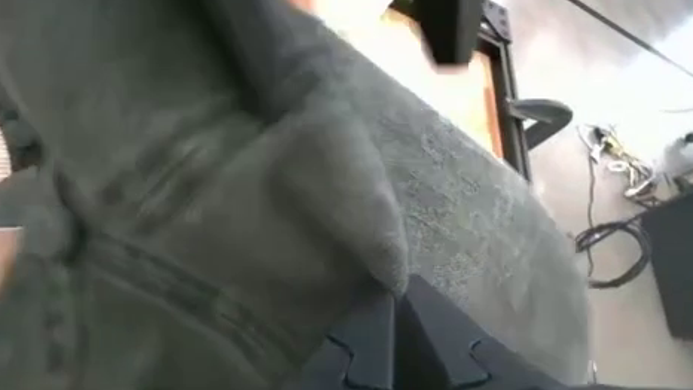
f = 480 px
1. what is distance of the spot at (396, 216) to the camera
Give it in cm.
Approx. 10.5 cm.
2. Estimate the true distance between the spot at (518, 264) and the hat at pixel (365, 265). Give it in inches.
Approx. 2.2 in.
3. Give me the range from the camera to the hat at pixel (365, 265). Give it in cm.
Approx. 10.1 cm.
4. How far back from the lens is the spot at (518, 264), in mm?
Approx. 133 mm.
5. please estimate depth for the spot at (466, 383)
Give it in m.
Approx. 0.061 m.
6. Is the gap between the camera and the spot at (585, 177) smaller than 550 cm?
Yep.
